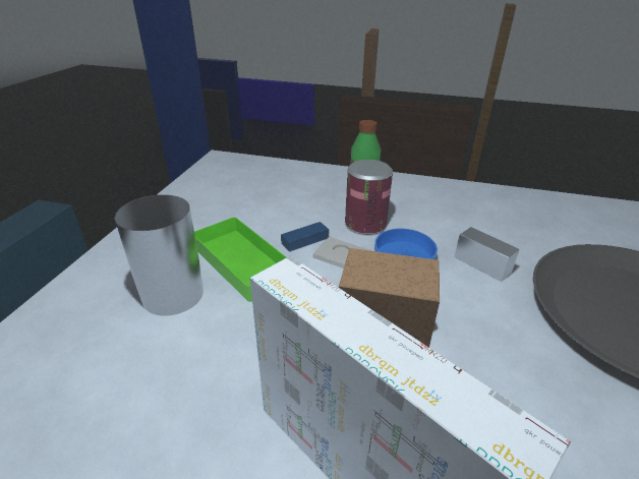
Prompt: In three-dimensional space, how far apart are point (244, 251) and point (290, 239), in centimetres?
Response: About 7.6 cm.

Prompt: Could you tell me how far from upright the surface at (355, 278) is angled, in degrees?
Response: About 90°.

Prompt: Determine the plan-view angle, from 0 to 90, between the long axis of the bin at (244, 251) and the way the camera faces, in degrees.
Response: About 40°.

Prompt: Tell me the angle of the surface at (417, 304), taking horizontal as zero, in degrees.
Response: About 90°.

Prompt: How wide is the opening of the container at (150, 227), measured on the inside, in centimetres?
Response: About 8.4 cm.

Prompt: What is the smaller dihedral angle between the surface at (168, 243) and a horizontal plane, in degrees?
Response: About 90°.

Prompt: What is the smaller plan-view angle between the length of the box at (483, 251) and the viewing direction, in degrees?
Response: About 43°.

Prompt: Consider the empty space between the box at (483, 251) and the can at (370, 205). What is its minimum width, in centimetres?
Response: About 12.7 cm.

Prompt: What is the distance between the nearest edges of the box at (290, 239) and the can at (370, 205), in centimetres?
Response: About 4.3 cm.

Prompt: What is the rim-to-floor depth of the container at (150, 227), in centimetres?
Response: About 12.9 cm.

